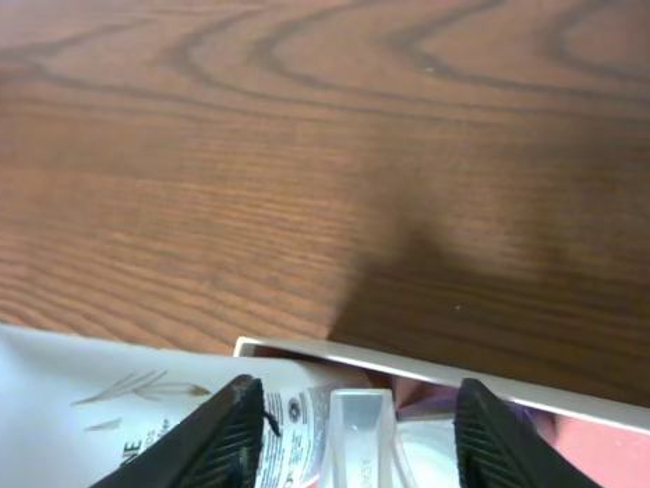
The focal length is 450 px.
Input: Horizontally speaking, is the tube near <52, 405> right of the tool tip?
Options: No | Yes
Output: No
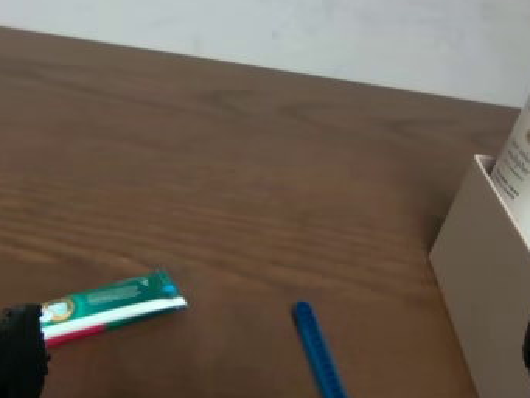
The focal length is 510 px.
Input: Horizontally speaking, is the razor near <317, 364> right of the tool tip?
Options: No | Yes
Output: Yes
